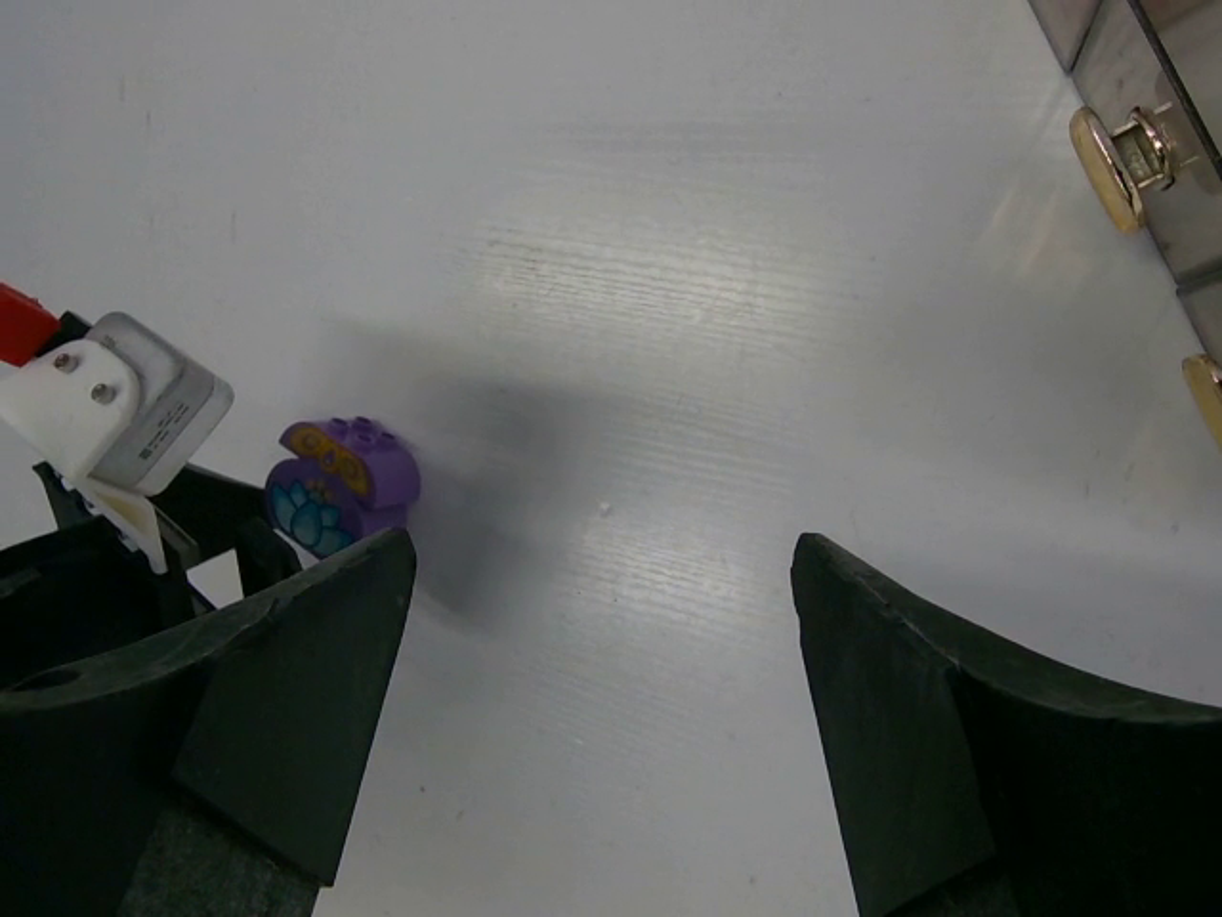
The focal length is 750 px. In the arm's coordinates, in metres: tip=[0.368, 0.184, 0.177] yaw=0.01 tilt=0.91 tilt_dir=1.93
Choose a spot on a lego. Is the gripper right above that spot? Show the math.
Lego: at (340, 482)
Where the gripper would land: (780, 486)
Error right in the image: about -0.191 m
Error up in the image: about -0.001 m
Image right, in the arm's axes = (cos(yaw), sin(yaw)) = (cos(0.01), sin(0.01)) = (1.000, 0.010)
Image up, in the arm's axes = (-sin(yaw), cos(yaw)) = (-0.010, 1.000)
Move = error right * image right + error up * image up = -0.191 * (1.000, 0.010) + (-0.001) * (-0.010, 1.000) = (-0.191, -0.003) m
Goal = tip + move = (0.368, 0.184) + (-0.191, -0.003) = (0.177, 0.181) m
Distance to move = sqrt((-0.191)^2 + (-0.003)^2) = 0.191 m
Lined up (within 0.02 m)? 0.191 >= 0.02, so no
